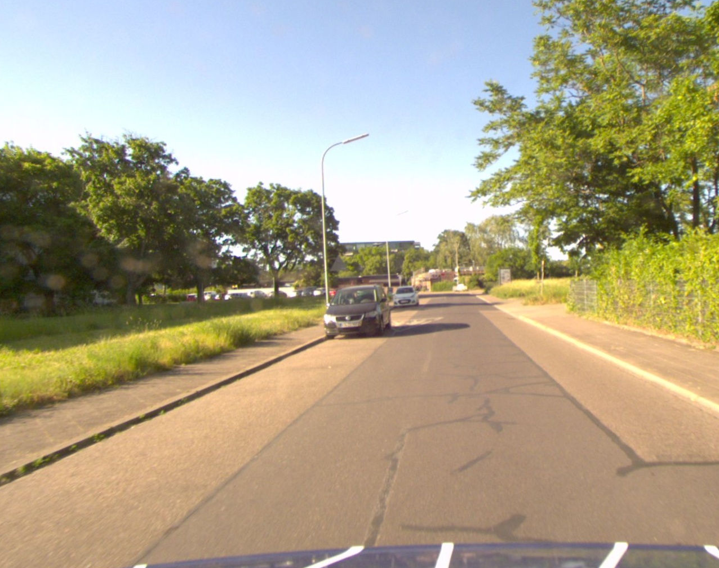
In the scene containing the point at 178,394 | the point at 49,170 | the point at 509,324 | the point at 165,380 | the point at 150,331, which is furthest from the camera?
the point at 49,170

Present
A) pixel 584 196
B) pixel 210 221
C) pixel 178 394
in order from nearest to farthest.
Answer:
pixel 178 394, pixel 584 196, pixel 210 221

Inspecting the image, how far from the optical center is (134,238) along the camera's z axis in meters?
39.3

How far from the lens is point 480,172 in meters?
21.3

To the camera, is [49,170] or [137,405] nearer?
[137,405]

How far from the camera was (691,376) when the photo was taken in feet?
24.5

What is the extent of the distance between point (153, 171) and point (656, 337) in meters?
33.8

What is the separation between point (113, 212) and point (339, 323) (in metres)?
22.3

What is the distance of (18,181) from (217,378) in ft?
130

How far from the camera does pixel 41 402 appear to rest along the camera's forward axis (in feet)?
27.3

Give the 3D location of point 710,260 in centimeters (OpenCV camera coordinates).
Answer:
(691, -47, 899)

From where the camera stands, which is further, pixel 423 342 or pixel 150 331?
pixel 150 331

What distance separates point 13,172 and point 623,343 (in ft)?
147

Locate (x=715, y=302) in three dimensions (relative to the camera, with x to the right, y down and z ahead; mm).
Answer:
(6831, 361, 8733)

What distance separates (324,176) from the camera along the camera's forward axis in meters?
25.6

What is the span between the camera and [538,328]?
17.0 meters

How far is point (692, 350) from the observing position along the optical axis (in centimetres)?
945

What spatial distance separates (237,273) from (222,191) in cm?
1324

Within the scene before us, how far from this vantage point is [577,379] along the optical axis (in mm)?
8033

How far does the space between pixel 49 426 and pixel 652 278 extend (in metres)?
12.2

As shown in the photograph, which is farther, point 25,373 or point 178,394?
point 25,373

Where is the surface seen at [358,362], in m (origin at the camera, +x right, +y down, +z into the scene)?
(0.10, 1.74, 11.51)

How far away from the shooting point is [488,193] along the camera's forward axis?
2214 cm
